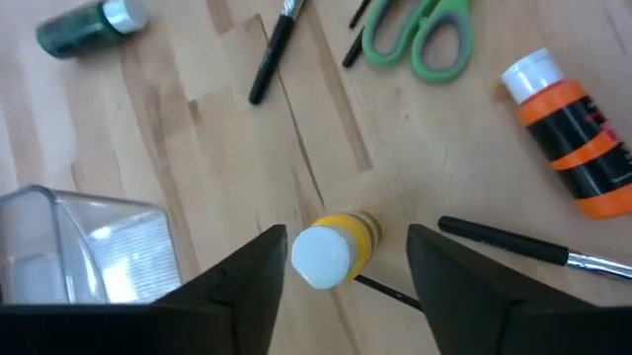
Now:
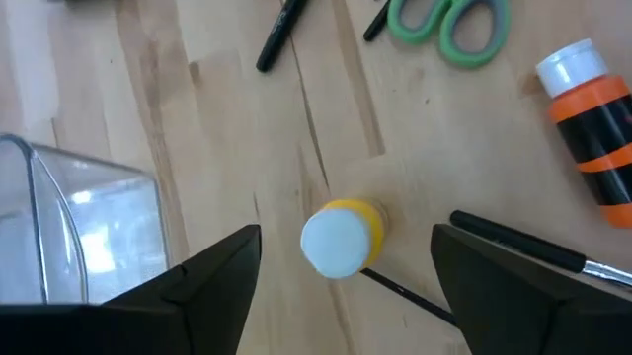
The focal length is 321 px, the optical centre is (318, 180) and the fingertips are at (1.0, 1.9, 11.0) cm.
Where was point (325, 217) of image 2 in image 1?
[311, 234]
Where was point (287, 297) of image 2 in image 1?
[294, 310]
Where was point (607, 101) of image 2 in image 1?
[567, 103]
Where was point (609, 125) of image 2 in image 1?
[572, 125]
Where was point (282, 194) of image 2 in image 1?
[282, 214]
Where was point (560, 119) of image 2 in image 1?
[528, 123]
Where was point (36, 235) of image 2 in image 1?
[61, 271]
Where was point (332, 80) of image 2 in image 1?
[318, 106]
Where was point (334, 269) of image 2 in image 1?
[322, 281]
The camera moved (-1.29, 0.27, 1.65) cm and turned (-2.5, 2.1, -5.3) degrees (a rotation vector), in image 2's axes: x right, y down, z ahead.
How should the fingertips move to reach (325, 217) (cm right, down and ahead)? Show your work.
Same point in image 1: (311, 234)
Lens distortion: small
With the camera's turn undone = (311, 234) rotated by (2.5, -2.1, 5.3) degrees = (295, 218)
Disparity in x = 295 − 325 = -30 px
Pixels from centre = 295 − 318 = -23 px
Depth = (focal length × move right − pixels from centre × move ahead) ÷ disparity = (321 × (-1.29) − (-23) × 1.65) ÷ (-30) = (-414.09 − (-37.95)) ÷ (-30) = -376.14 ÷ (-30) = 12.5 cm
Right of the camera = (x − centre x) × depth ÷ focal length = (325 − 318) × 12.5 ÷ 321 = 0.3 cm
Down from the camera = (y − centre y) × depth ÷ focal length = (217 − 180) × 12.5 ÷ 321 = 1.4 cm
Offset = (right, down, depth) − fingertips = (0.3, 1.4, 12.5) − (1.0, 1.9, 11.0) = (-0.7, -0.5, 1.5) cm
If I closed now, would that point be between the fingertips? no
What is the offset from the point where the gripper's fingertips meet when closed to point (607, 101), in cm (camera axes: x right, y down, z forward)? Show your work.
Same point in image 1: (567, 103)
Lens distortion: small
With the camera's turn undone = (567, 103) rotated by (2.5, -2.1, 5.3) degrees = (557, 113)
Disparity in x = 557 − 607 = -50 px
Pixels from centre = 557 − 318 = 239 px
Depth = (focal length × move right − pixels from centre × move ahead) ÷ disparity = (321 × (-1.29) − 239 × 1.65) ÷ (-50) = (-414.09 − 394.35) ÷ (-50) = -808.44 ÷ (-50) = 16.2 cm
Right of the camera ≈ 14.8 cm
Down from the camera ≈ -4.1 cm
Offset = (right, down, depth) − fingertips = (14.8, -4.1, 16.2) − (1.0, 1.9, 11.0) = (13.8, -6.0, 5.2) cm
If I closed now, would that point be between the fingertips? no
